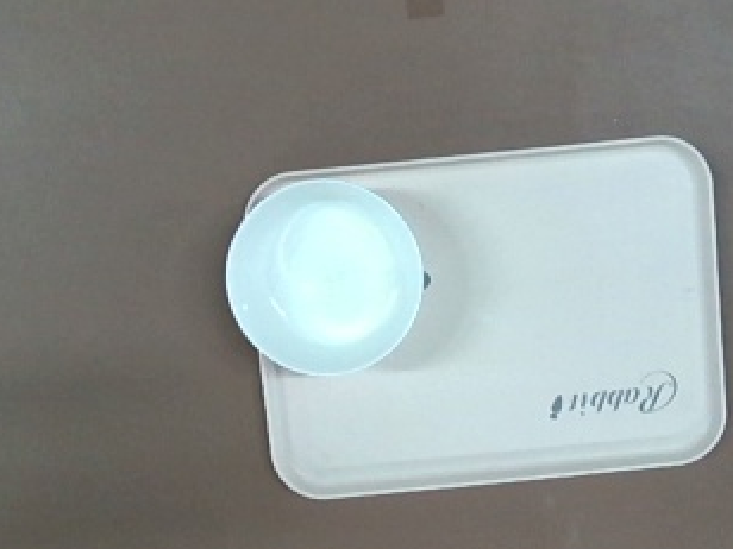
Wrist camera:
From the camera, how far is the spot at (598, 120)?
Close to 59.7 centimetres.

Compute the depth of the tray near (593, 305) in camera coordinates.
Looks like 60.7 centimetres.

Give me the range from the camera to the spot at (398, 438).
The spot at (398, 438) sits about 62.3 centimetres away.

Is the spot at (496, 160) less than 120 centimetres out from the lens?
yes

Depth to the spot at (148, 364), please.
Around 62.6 centimetres.

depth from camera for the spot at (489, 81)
I'd say 59.8 centimetres.

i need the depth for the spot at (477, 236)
Around 60.7 centimetres.

